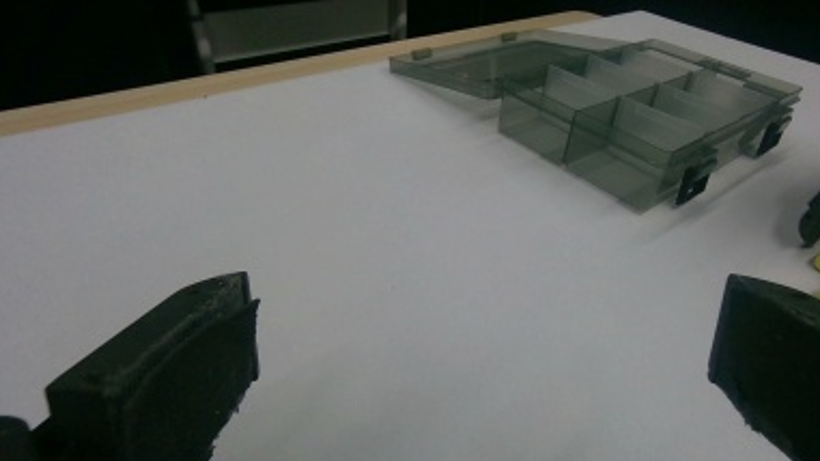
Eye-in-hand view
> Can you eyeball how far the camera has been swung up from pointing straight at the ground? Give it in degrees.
51°
